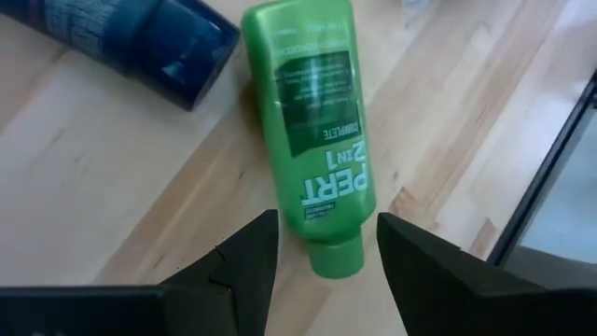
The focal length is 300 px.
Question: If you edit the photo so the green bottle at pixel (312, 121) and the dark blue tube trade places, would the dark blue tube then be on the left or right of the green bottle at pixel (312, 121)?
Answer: Right

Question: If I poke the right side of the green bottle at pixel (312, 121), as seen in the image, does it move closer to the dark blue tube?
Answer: Yes

